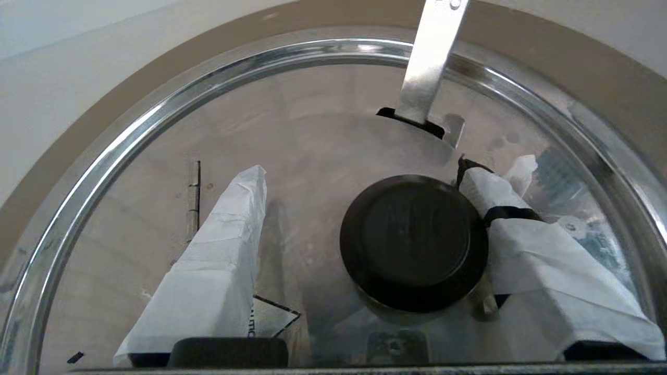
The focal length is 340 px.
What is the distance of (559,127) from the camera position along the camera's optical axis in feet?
0.440

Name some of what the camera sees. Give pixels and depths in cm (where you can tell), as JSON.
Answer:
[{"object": "straight ladle handle", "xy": [430, 63], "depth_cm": 13.1}, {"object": "stainless lid", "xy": [313, 156]}]

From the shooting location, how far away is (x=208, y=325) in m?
0.066

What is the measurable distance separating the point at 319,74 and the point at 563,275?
0.140 m

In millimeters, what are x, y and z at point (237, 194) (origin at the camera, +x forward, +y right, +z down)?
(109, -32, 2)

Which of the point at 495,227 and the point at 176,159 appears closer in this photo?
the point at 495,227

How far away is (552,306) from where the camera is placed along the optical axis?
0.229 ft

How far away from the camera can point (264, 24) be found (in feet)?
0.626

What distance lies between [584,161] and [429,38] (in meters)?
0.076

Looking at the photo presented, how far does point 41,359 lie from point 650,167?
0.239m

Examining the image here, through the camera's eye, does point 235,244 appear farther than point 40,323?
No

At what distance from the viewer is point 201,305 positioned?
70 mm

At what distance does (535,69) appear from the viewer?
0.150 m

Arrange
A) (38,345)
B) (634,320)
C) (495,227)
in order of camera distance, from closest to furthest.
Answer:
(634,320), (495,227), (38,345)

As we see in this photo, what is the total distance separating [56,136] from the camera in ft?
0.602

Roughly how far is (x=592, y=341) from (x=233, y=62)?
178mm

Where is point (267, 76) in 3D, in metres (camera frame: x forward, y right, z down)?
(0.179, -0.036, -0.060)

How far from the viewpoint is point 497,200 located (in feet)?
0.337
